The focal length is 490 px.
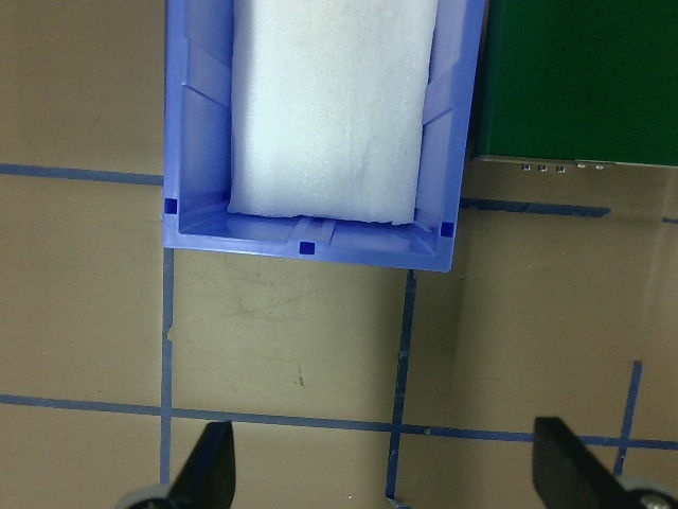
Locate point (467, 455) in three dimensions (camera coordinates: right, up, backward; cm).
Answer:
(13.2, -20.9, -51.6)

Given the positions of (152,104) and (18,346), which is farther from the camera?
(18,346)

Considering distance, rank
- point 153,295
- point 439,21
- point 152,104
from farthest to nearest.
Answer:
point 153,295, point 152,104, point 439,21

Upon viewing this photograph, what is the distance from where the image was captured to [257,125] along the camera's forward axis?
0.426 meters

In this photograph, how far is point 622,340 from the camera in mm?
495

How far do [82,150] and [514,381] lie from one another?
48.0cm

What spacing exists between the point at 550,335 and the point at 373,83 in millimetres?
301

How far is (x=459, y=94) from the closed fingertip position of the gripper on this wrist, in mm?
240

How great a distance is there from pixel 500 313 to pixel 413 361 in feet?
0.324

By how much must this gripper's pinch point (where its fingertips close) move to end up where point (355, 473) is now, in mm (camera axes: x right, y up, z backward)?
(2, -172, -359)

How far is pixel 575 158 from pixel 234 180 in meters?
0.284

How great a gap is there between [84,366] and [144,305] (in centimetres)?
9.1

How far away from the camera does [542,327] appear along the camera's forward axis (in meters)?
0.492

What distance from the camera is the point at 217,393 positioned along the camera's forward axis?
0.504 m

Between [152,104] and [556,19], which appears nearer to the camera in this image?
[556,19]

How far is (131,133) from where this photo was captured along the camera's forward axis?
1.506 ft

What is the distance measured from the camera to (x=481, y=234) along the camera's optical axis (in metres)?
0.475

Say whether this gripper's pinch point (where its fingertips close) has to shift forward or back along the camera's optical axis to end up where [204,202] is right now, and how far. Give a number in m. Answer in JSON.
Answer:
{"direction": "forward", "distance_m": 0.227}

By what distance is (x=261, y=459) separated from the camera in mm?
516

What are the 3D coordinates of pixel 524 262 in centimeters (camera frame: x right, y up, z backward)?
(17.9, -0.6, -48.0)

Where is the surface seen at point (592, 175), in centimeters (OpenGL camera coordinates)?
(23.8, 7.7, -46.6)

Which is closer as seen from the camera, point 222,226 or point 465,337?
point 222,226

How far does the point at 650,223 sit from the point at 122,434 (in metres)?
0.572

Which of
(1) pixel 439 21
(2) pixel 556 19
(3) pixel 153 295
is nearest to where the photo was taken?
(2) pixel 556 19

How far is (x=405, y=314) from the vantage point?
48.9 centimetres

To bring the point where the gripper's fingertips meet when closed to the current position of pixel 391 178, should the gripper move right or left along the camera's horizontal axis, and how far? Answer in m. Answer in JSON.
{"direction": "right", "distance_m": 0.031}

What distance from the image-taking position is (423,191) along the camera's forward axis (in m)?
0.414
